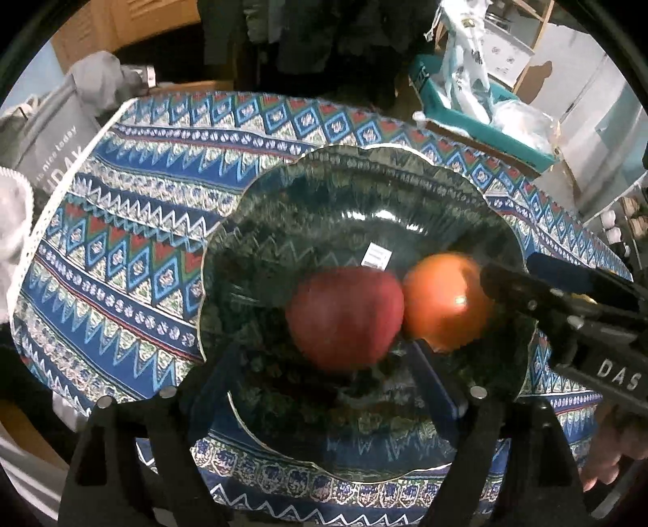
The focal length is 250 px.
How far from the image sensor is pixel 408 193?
0.663ft

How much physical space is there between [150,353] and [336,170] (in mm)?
221

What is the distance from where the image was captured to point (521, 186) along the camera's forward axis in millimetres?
227

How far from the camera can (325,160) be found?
193 mm

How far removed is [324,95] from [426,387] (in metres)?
0.813

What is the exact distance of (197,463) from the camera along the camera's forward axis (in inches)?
4.95

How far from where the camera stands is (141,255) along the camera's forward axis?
7.58 inches

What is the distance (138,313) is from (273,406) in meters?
0.142

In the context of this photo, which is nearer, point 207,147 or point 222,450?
point 222,450

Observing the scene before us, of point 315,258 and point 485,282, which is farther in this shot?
point 315,258

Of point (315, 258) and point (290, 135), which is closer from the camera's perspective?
point (315, 258)

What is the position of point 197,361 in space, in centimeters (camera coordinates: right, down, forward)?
(-9.7, 6.8, 16.7)

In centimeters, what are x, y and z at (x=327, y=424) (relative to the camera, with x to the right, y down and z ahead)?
(0.4, 10.9, 15.6)

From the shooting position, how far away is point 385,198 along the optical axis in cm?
20.7

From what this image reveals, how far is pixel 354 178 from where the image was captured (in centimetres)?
20.4

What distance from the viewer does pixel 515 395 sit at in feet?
0.372

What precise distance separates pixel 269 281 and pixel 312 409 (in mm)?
102
